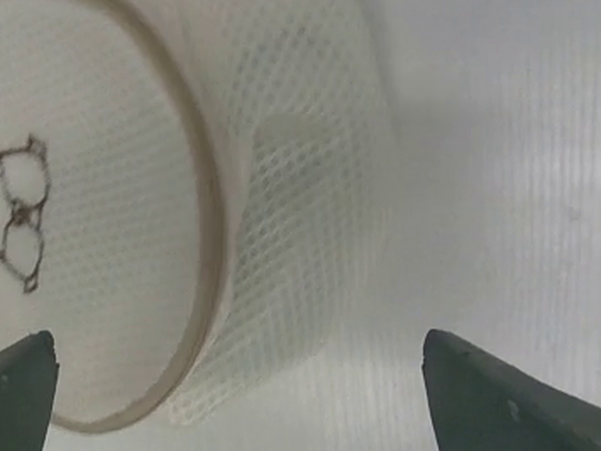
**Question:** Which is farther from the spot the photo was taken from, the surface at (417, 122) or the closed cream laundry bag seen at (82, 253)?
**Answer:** the surface at (417, 122)

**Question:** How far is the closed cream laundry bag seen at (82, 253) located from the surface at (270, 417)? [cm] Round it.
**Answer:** around 11 cm

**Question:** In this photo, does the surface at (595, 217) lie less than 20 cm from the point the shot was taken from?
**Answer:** no

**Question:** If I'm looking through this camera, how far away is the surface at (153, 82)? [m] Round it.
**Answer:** around 0.20 m

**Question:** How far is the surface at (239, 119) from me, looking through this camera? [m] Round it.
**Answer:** around 0.21 m

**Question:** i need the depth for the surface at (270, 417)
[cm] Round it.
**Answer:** around 28 cm

